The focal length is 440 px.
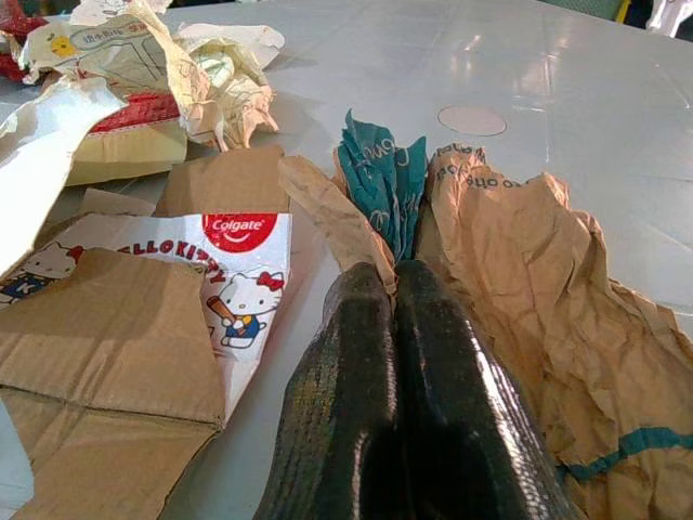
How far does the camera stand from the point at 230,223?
17.8 centimetres

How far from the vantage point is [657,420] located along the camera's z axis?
7.5cm

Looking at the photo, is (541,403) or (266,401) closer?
(541,403)

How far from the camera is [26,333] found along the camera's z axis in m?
0.146

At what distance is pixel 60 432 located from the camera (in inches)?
4.93

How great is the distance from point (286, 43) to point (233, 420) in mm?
370

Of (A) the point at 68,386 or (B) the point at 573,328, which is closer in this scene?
(B) the point at 573,328

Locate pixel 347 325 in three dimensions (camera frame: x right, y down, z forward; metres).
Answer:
(0.000, 0.011, 0.068)

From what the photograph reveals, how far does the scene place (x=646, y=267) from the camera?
0.202 metres

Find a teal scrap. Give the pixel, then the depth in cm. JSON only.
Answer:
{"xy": [381, 168], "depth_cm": 11.7}

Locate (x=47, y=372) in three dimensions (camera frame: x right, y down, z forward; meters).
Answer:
(-0.093, 0.037, 0.136)

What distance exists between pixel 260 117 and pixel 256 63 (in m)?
0.052

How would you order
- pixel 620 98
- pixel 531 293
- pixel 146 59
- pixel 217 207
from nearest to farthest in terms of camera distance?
pixel 531 293
pixel 217 207
pixel 146 59
pixel 620 98

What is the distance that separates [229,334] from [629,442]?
0.114m

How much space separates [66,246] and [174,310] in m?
0.067

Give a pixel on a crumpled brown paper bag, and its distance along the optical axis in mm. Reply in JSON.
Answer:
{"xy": [520, 261], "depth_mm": 107}

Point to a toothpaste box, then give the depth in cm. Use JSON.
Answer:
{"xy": [233, 261], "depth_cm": 16.9}

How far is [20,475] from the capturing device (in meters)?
0.121

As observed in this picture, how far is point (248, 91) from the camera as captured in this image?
266 mm

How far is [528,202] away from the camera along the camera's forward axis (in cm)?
11.5
